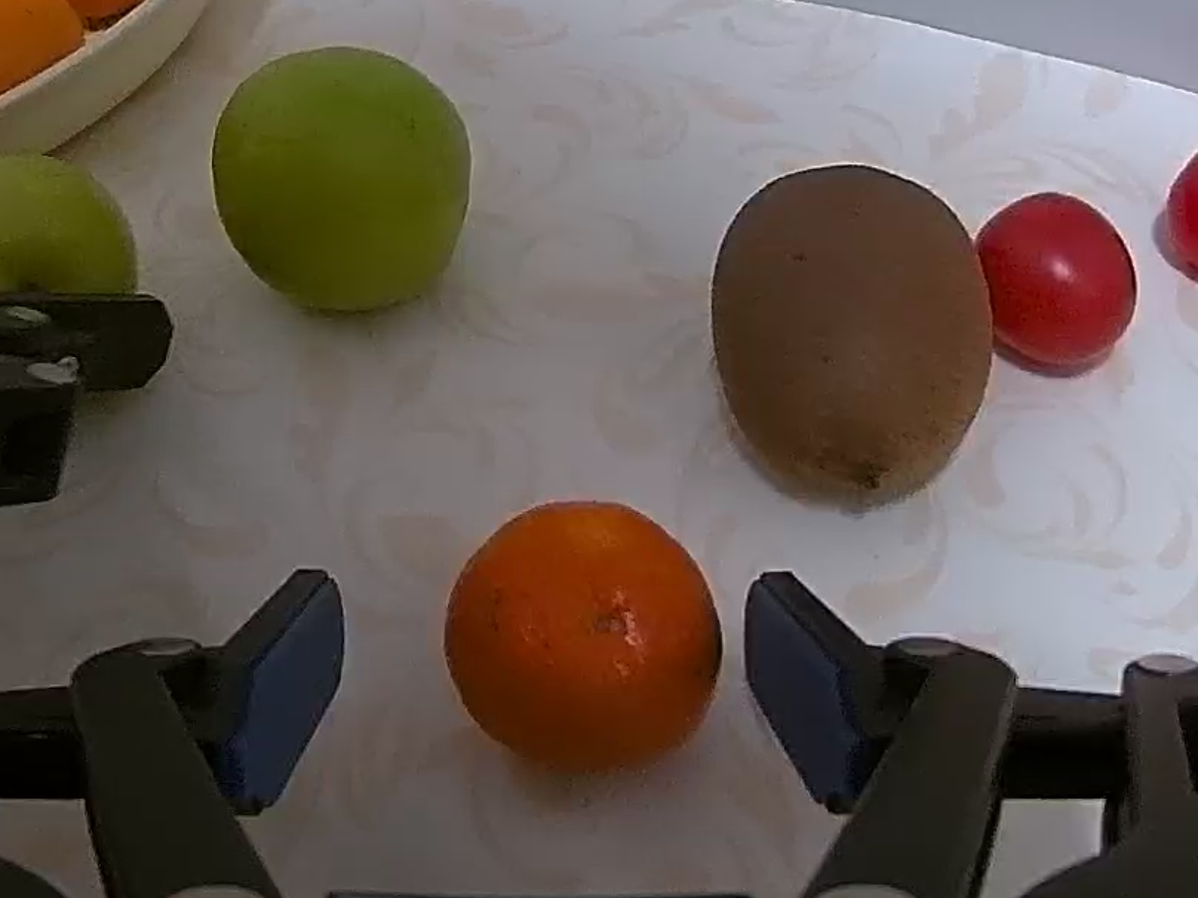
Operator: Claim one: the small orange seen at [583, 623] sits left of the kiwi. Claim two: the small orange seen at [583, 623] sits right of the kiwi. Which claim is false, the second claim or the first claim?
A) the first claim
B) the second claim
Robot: B) the second claim
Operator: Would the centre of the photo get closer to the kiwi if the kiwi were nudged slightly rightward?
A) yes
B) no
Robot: B) no
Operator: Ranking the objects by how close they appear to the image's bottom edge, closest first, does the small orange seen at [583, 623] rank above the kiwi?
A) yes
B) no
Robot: A) yes
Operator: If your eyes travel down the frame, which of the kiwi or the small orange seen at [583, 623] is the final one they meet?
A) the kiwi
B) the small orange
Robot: B) the small orange
